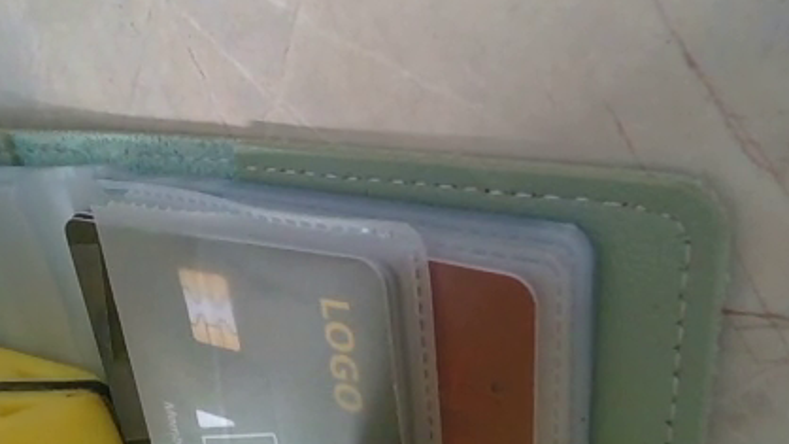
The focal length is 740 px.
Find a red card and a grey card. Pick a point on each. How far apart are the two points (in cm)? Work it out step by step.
Red card: pixel (484, 375), depth ≈ 8.1 cm
Grey card: pixel (248, 367), depth ≈ 9.6 cm
Gap across the image ≈ 2.8 cm
Depth gap = 9.6 - 8.1 = 1.5 cm
Total distance = sqrt(gap across the image^2 + depth gap^2) = sqrt(2.8^2 + 1.5^2) = 3.2 cm
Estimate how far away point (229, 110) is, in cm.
9.7
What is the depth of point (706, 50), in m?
0.065
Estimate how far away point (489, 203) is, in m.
0.082
